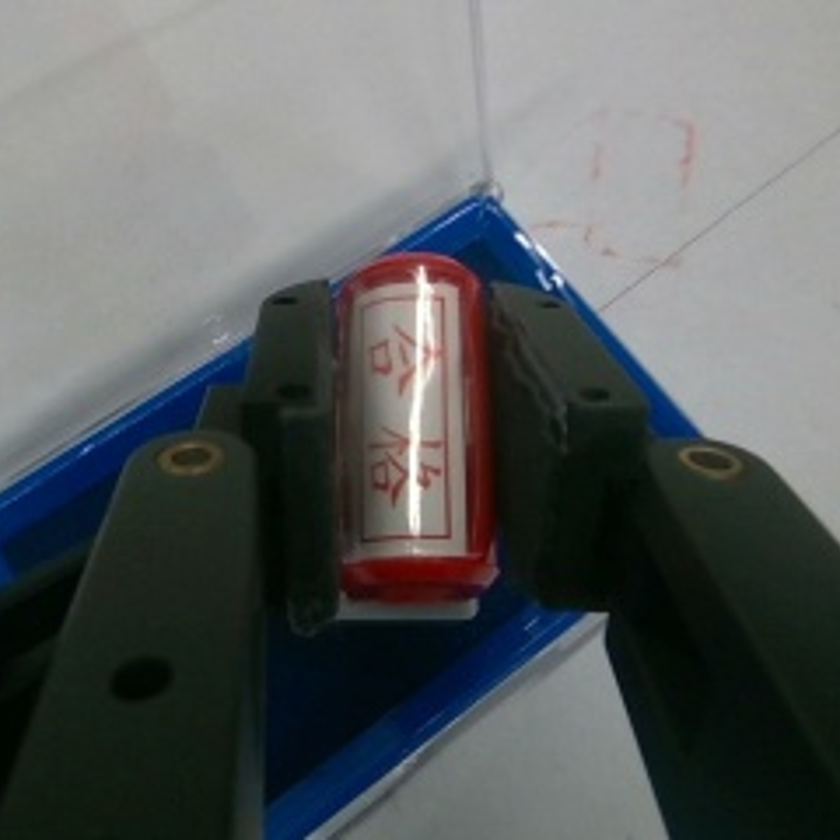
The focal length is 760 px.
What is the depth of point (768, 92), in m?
0.197
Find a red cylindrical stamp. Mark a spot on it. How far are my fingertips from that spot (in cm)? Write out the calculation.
Where the fingertips would meet: pixel (390, 387), depth ≈ 10.8 cm
Red cylindrical stamp: pixel (411, 428), depth ≈ 9.6 cm
Forward = object depth - fingertip depth = 9.6 - 10.8 = -1.2 cm
Right of the fingertips ≈ 0.2 cm
Down from the fingertips ≈ 0.6 cm
Distance = sqrt(forward^2 + right^2 + down^2) = sqrt((-1.2)^2 + 0.2^2 + 0.6^2) = 1.4 cm
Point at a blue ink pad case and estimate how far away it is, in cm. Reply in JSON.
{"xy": [386, 684], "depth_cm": 13.8}
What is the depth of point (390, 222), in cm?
18.3
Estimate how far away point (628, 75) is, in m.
0.198
